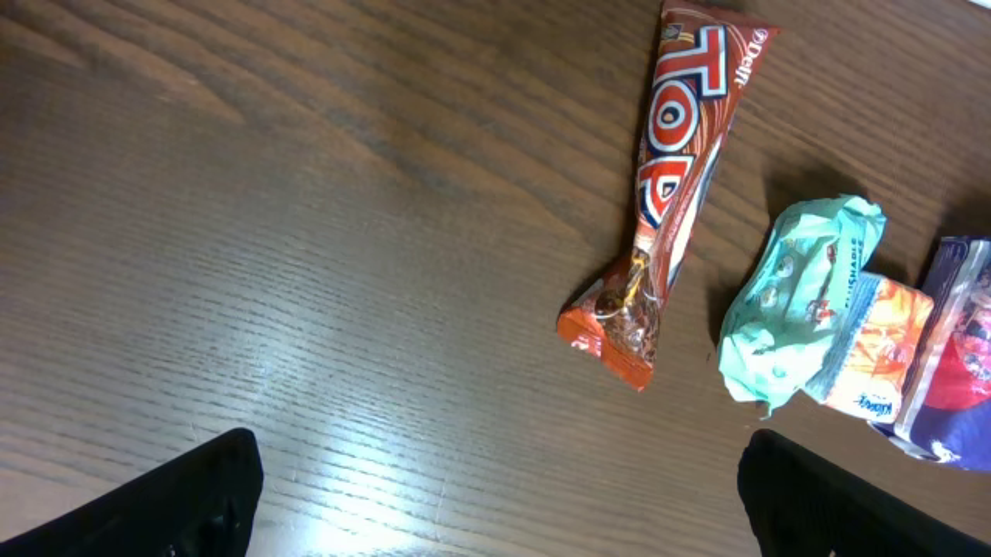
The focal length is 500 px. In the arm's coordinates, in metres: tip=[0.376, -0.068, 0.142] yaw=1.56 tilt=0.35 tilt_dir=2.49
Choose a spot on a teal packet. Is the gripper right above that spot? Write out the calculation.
Teal packet: pixel (790, 308)
Spot straight below the gripper: (428, 294)
Error right in the image ≈ 0.169 m
Error up in the image ≈ -0.004 m
Image right, in the arm's axes = (cos(yaw), sin(yaw)) = (cos(1.56), sin(1.56)) = (0.011, 1.000)
Image up, in the arm's axes = (-sin(yaw), cos(yaw)) = (-1.000, 0.011)
Move = error right × image right + error up × image up = 0.169 × (0.011, 1.000) + (-0.004) × (-1.000, 0.011) = (0.006, 0.169) m
New position = tip + move = (0.376, -0.068) + (0.006, 0.169) = (0.382, 0.101) m
Length of the move = √(0.006² + 0.169²) = 0.169 m
Lined up (within 0.02 m)? 0.169 ≥ 0.02, so no
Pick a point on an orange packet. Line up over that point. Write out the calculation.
Orange packet: pixel (714, 41)
Spot straight below the gripper: (428, 294)
Error right in the image ≈ 0.120 m
Error up in the image ≈ 0.115 m
Image right, in the arm's axes = (cos(yaw), sin(yaw)) = (cos(1.56), sin(1.56)) = (0.011, 1.000)
Image up, in the arm's axes = (-sin(yaw), cos(yaw)) = (-1.000, 0.011)
Move = error right × image right + error up × image up = 0.120 × (0.011, 1.000) + 0.115 × (-1.000, 0.011) = (-0.114, 0.121) m
New position = tip + move = (0.376, -0.068) + (-0.114, 0.121) = (0.262, 0.053) m
Length of the move = √((-0.114)² + 0.121²) = 0.166 m
Lined up to begin with (within 0.02 m)? 0.166 ≥ 0.02, so no
